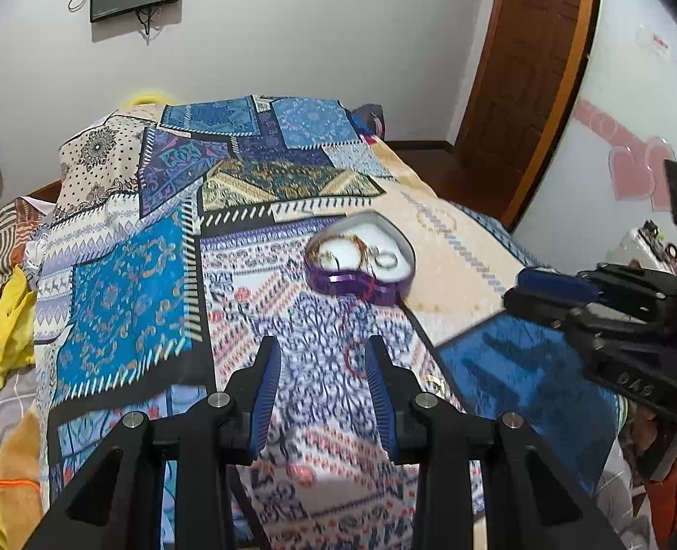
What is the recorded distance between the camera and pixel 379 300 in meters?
0.257

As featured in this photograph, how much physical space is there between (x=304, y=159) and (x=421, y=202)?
34.0 centimetres

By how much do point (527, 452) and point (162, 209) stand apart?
1.521 ft

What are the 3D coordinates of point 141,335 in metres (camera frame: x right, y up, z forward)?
(-0.159, -0.050, 0.195)

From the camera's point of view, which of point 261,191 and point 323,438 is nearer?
point 323,438

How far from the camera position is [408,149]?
1971mm

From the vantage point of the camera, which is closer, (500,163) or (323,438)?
(323,438)

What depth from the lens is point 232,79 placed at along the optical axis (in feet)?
3.592

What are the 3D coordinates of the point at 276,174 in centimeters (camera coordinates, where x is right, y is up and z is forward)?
(-8.1, 13.2, 36.5)

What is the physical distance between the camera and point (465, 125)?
72.55 inches

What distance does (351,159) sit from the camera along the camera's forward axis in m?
0.649

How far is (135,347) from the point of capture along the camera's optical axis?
195 millimetres

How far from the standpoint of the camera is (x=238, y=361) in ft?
0.653

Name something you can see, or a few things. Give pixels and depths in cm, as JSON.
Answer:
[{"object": "bed", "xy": [132, 269], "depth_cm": 26.5}, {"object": "purple heart-shaped box", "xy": [362, 269], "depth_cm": 24.5}]

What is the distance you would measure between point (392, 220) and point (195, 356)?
0.261m

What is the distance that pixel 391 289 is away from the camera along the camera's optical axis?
249 millimetres

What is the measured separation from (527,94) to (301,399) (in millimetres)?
2044

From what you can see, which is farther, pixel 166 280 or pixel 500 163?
pixel 500 163
